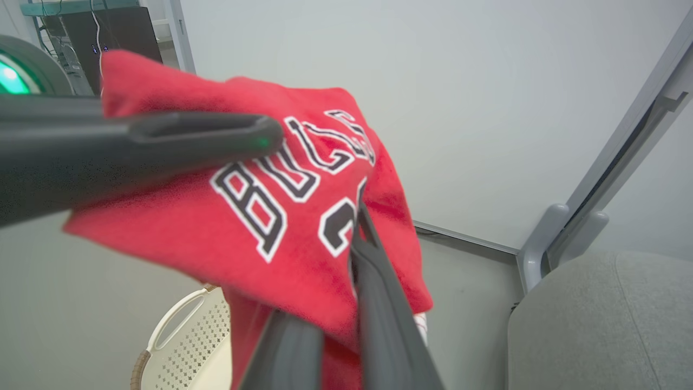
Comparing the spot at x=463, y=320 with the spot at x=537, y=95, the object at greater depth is the spot at x=463, y=320.
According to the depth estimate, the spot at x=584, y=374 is 260 millimeters from the camera.
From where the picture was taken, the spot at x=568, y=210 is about 561 millimeters away.
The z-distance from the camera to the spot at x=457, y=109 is 533 millimeters.
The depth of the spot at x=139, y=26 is 1503 millimeters.
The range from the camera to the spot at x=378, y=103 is 585 millimeters.
